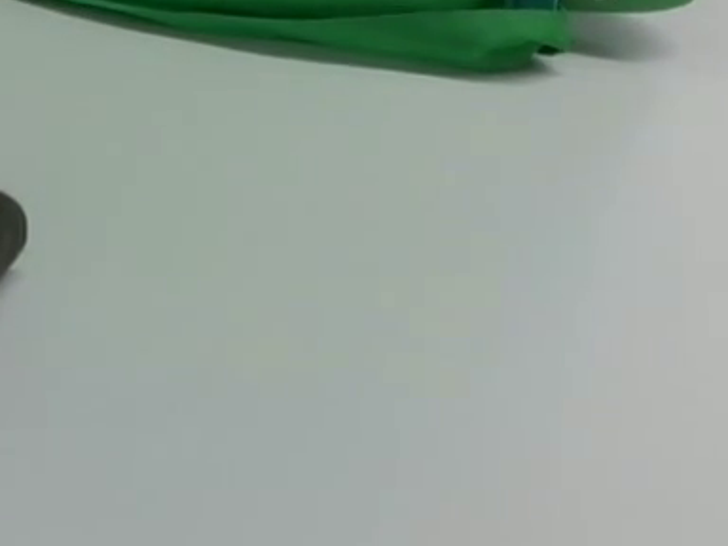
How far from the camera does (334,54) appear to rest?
25.73 inches

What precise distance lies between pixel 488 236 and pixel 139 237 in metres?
0.112

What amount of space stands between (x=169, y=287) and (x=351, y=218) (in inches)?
3.08

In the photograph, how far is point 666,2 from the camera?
0.713 m

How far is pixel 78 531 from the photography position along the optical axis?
38.5 cm

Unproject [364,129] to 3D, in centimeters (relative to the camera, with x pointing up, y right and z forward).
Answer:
(4.9, 0.0, 59.9)

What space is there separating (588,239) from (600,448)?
0.117 metres

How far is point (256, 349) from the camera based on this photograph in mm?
466

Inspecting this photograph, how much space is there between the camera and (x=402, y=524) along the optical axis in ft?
1.352

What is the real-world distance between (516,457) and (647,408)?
0.165 feet

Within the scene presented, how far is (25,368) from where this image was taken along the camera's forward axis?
1.428 feet

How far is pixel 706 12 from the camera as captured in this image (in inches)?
29.93

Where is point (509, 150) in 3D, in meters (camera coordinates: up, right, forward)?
(0.042, 0.049, 0.607)

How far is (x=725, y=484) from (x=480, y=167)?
17.2 cm

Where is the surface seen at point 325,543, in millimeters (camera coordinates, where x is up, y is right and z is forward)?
(-62, -9, 399)

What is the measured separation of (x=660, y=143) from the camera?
0.633 meters

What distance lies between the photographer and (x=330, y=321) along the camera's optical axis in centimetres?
48.5

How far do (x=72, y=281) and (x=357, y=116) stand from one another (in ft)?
0.535
